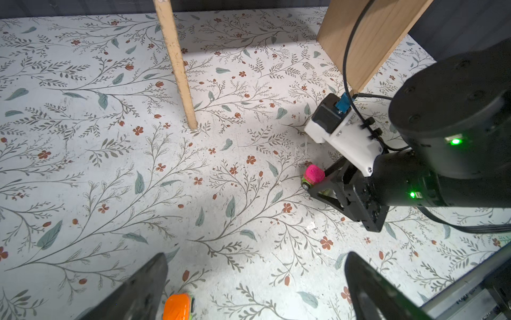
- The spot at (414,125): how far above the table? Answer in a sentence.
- Measured up from the table, the spot at (414,125) is at 187 millimetres.
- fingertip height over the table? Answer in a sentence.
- The fingertips are 170 millimetres off the table.
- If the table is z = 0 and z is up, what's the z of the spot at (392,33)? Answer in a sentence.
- Relative to the table, the height of the spot at (392,33) is 121 millimetres.
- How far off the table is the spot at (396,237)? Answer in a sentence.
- The spot at (396,237) is 0 millimetres above the table.
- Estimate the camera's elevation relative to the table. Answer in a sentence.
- The camera is 276 millimetres above the table.
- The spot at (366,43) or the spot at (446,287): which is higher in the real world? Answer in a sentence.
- Of the spot at (366,43) and the spot at (446,287), the spot at (366,43) is higher.
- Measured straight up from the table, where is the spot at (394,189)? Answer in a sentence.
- Relative to the table, the height of the spot at (394,189) is 114 millimetres.
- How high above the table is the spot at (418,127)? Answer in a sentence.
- The spot at (418,127) is 189 millimetres above the table.
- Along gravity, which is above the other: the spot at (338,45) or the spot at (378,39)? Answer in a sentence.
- The one that's higher is the spot at (378,39).
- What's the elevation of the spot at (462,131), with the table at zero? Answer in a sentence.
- The spot at (462,131) is 204 millimetres above the table.
